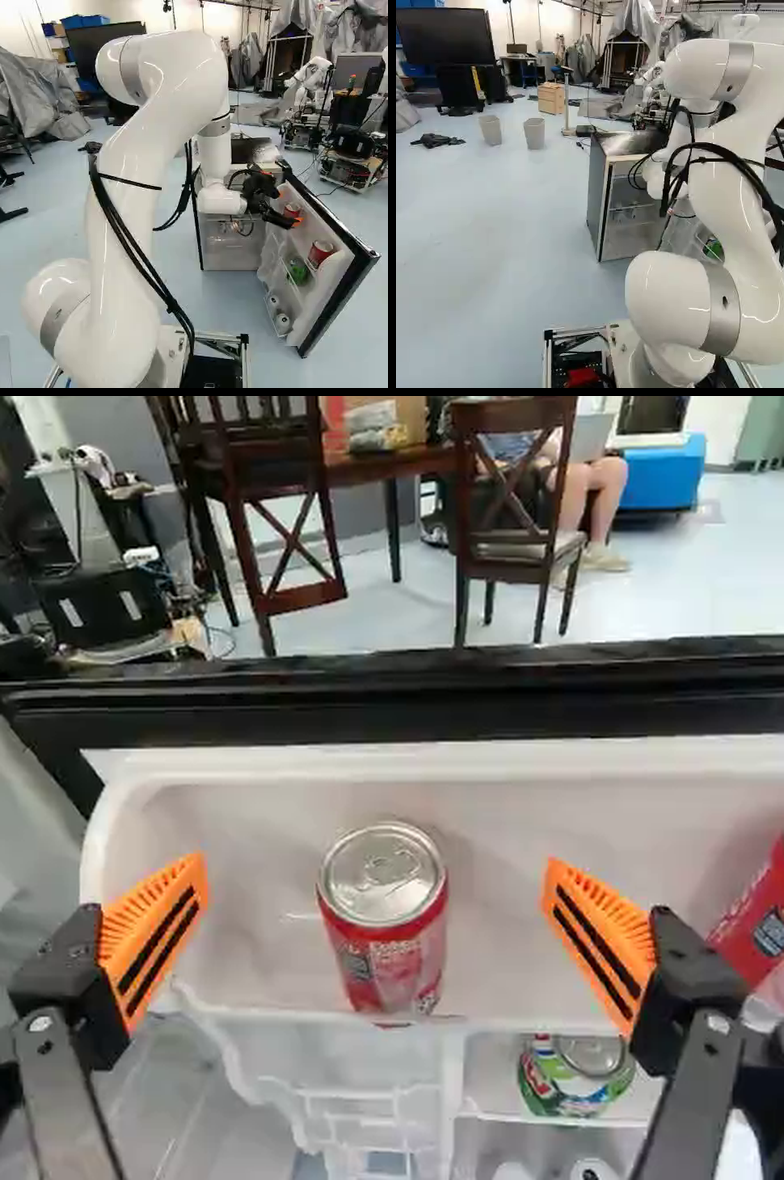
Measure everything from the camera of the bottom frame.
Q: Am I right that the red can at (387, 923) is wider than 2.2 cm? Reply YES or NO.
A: YES.
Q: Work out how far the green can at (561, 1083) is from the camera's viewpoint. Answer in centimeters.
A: Around 27.6 cm.
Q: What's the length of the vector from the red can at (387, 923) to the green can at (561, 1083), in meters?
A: Around 0.220 m.
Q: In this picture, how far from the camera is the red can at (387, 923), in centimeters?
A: Around 16.1 cm.
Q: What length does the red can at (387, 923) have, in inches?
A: Around 3.6 in.
